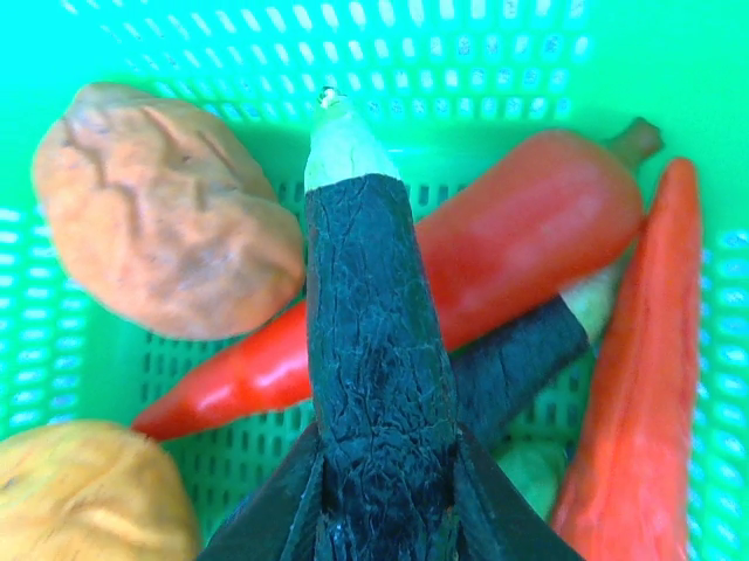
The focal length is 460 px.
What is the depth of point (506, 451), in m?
0.14
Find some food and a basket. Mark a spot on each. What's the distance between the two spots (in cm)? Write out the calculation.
Food: at (170, 227), depth ≈ 12.0 cm
Basket: at (453, 78), depth ≈ 13.0 cm
Difference across the image ≈ 8.8 cm
Depth difference = 13.0 - 12.0 = 1.0 cm
Straight-line distance = sqrt(difference across the image^2 + depth difference^2) = sqrt(8.8^2 + 1.0^2) = 8.9 cm
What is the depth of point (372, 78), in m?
0.14
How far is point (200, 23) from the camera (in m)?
0.12
